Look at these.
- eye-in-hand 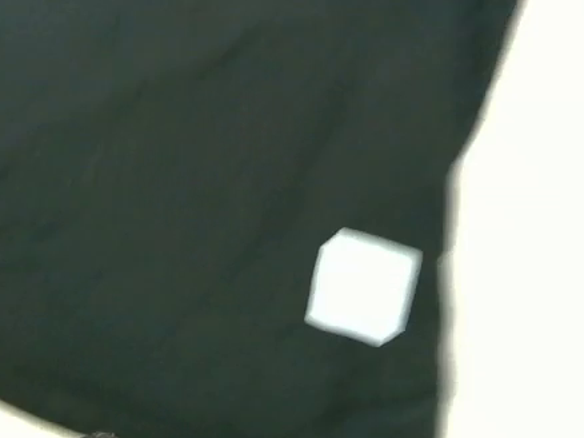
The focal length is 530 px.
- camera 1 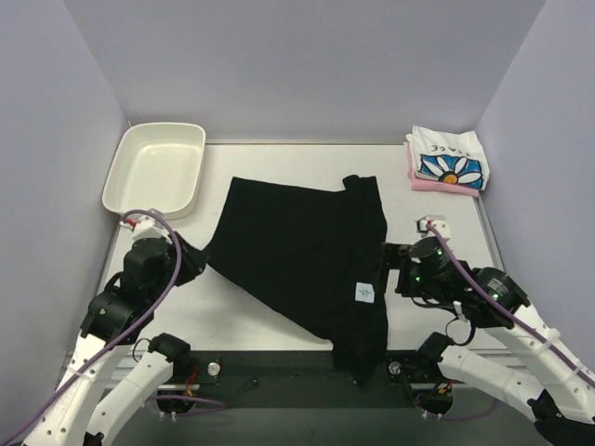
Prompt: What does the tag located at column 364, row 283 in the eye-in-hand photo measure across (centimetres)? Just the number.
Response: 6

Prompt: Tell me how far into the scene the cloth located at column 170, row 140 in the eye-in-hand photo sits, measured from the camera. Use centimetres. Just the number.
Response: 37

